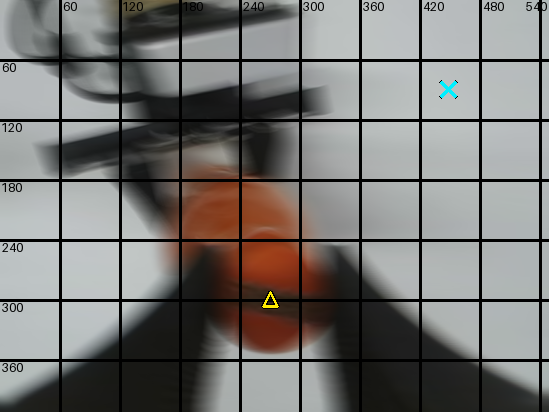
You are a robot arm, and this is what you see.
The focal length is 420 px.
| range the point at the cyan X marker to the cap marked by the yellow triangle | 12 inches |
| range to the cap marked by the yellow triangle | 4 inches |
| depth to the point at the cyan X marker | 14 inches |
